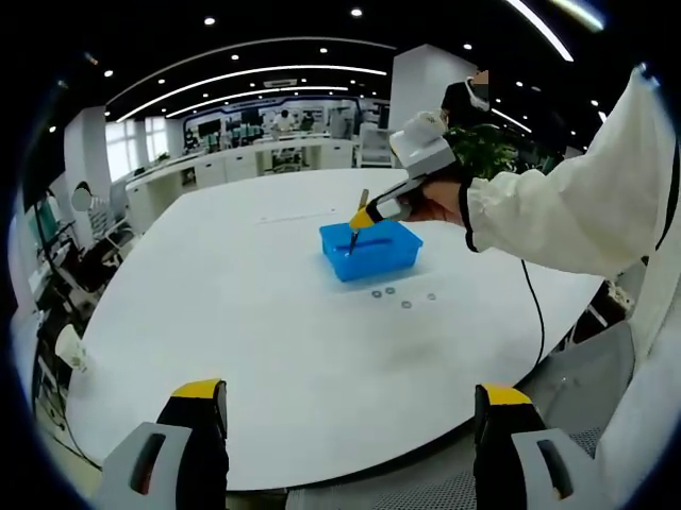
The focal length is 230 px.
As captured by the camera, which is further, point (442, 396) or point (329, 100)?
point (329, 100)

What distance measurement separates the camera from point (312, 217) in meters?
0.584

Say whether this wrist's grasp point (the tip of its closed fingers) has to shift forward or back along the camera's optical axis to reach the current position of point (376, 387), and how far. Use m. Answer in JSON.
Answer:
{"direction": "forward", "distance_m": 0.123}

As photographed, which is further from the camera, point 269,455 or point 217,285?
point 217,285

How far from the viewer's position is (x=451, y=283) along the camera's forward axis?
1.297 feet

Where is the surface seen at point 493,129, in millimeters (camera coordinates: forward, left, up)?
(509, -453, 475)

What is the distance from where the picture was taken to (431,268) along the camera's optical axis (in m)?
0.428

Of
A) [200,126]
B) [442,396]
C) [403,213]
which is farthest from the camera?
[200,126]

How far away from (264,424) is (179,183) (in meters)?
3.902

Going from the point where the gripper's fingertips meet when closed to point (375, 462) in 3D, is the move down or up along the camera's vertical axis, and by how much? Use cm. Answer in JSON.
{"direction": "down", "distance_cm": 12.9}

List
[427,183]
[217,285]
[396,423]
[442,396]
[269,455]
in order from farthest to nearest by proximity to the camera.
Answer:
[217,285] → [427,183] → [442,396] → [396,423] → [269,455]

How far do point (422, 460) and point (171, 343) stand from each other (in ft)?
1.220

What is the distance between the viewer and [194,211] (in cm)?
64.5

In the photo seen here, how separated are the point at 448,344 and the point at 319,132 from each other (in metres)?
5.165

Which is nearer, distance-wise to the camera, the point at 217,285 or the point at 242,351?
the point at 242,351

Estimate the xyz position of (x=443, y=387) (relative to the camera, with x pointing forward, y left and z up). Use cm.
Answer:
(23.6, -11.0, -13.7)

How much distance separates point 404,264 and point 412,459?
0.329 m

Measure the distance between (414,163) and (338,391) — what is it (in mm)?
279

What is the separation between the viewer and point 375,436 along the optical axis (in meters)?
0.191

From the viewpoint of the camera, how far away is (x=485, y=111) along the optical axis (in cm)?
109.8

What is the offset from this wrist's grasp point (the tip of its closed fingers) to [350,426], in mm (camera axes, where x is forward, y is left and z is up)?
(84, 6, -101)

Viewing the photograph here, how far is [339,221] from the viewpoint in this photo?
57.0 cm

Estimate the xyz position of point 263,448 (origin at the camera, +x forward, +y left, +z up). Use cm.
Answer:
(16.8, 9.3, -18.0)

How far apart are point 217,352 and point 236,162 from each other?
2521 mm

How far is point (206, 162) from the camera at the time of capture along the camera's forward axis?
1.919m

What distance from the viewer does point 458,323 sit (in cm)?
31.8

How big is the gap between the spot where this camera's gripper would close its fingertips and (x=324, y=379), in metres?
0.148
